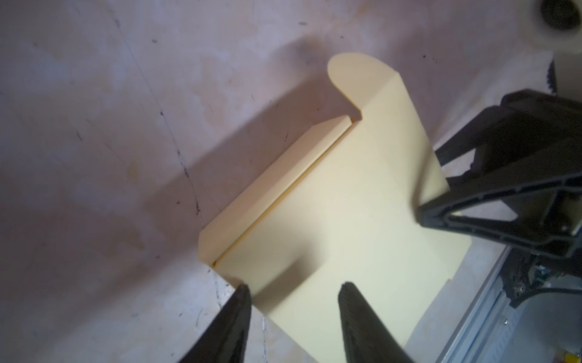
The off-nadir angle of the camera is 25°.
